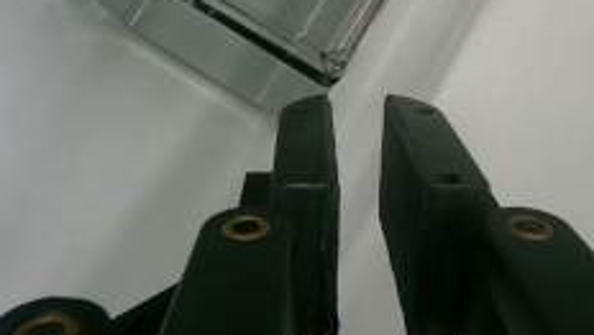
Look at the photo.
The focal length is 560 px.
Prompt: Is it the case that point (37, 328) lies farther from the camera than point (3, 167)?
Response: no

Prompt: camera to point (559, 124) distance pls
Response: 15.5 centimetres

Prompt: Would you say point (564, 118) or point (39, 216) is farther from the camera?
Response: point (564, 118)

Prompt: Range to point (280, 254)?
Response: 7.1 centimetres

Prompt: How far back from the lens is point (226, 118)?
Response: 14.4 centimetres

